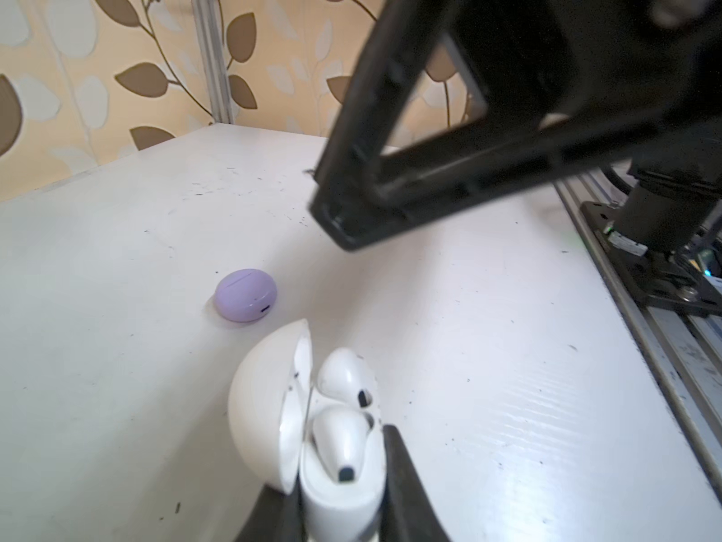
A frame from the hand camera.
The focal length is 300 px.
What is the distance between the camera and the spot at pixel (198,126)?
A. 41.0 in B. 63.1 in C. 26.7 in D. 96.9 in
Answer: C.
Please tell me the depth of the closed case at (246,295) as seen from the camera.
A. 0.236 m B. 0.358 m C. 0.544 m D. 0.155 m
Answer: A.
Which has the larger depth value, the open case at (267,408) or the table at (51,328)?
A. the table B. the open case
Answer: A.
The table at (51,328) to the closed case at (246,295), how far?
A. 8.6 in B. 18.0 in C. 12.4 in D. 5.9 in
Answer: D.
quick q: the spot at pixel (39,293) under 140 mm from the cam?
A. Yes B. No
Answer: B.
